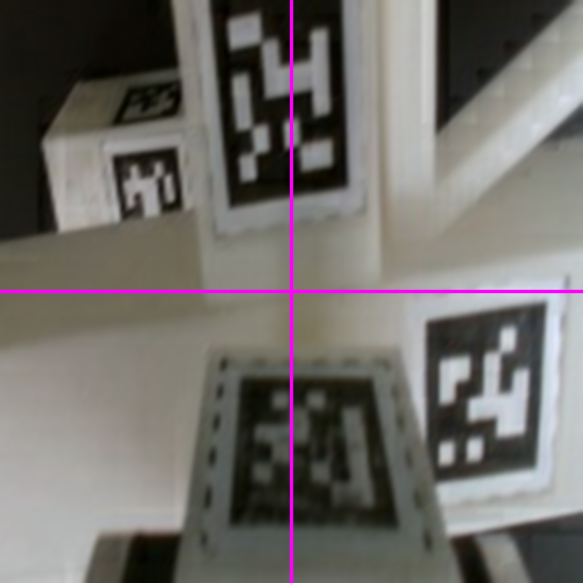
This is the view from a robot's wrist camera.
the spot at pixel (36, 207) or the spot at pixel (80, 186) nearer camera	spot at pixel (80, 186)
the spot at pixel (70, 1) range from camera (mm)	173
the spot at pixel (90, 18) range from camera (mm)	174
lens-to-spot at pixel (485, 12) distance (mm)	176
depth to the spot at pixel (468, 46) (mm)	179
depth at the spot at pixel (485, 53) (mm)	180
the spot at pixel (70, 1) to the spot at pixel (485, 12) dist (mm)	134
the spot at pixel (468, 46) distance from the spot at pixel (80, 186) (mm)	126
